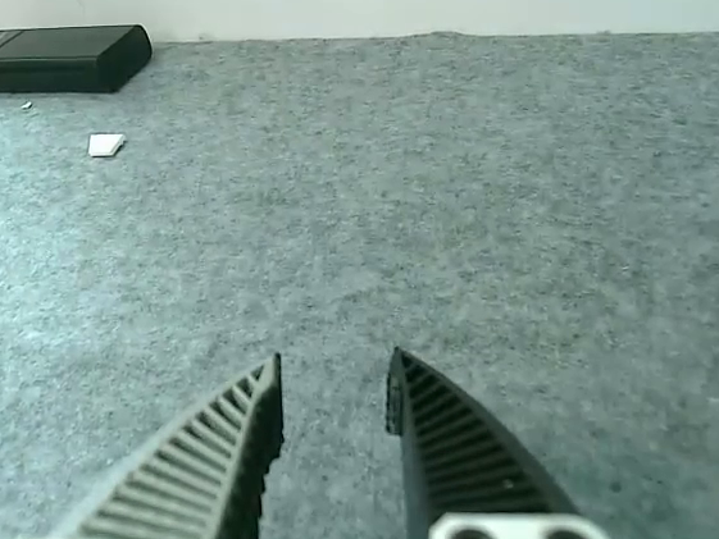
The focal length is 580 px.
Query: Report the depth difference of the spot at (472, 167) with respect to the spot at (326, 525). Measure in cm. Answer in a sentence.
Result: Taking the spot at (326, 525) as the reference, the spot at (472, 167) is farther away by 11.0 cm.
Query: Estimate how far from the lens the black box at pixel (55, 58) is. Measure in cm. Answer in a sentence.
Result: The range from the camera to the black box at pixel (55, 58) is 37.6 cm.
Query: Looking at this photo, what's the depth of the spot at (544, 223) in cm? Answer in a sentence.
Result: The spot at (544, 223) lies at roughly 24.6 cm from the camera.
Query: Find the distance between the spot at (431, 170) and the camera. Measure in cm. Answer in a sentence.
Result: From the lens, the spot at (431, 170) is about 27.8 cm away.
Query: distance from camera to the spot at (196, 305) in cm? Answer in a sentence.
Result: The range from the camera to the spot at (196, 305) is 22.5 cm.
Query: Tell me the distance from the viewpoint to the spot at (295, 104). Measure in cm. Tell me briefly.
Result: The scene depth at the spot at (295, 104) is 33.6 cm.
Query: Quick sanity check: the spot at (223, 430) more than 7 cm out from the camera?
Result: Yes
